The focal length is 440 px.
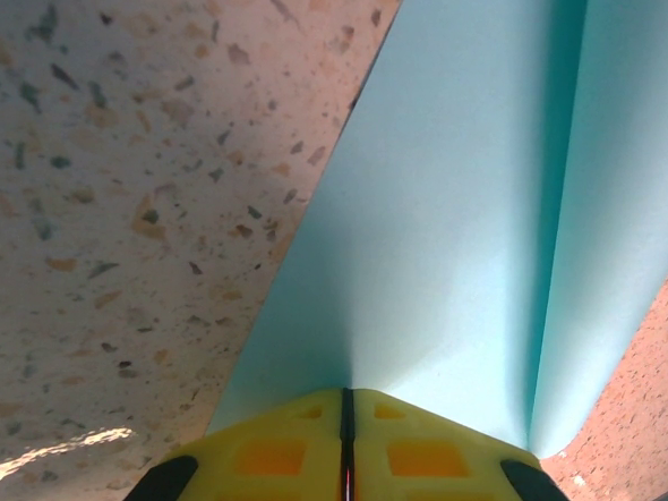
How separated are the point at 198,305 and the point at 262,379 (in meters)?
0.02

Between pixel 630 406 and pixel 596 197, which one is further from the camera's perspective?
pixel 630 406

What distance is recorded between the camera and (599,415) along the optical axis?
16.4cm

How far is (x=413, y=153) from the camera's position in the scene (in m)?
0.07

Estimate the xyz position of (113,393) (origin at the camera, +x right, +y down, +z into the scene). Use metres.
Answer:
(-0.034, 0.022, 0.069)

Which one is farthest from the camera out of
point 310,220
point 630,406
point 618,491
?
point 618,491

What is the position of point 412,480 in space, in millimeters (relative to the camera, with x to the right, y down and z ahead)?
(10, 30, 58)

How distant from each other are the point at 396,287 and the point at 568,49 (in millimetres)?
50

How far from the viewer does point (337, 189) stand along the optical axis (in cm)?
6.8

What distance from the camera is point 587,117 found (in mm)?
77

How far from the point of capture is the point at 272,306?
0.242ft

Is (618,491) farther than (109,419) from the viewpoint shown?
Yes

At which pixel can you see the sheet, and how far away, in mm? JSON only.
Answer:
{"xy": [455, 204], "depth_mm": 79}

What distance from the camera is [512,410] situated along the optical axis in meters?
0.13

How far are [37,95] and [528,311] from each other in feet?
0.33

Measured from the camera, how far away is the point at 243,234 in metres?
0.07

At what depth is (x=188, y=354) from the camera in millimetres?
72

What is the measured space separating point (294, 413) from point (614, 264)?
73mm
